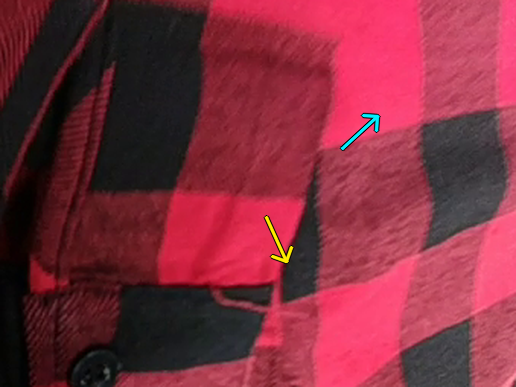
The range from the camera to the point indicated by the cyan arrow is thirteen centimetres.
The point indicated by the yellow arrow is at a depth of thirteen centimetres.
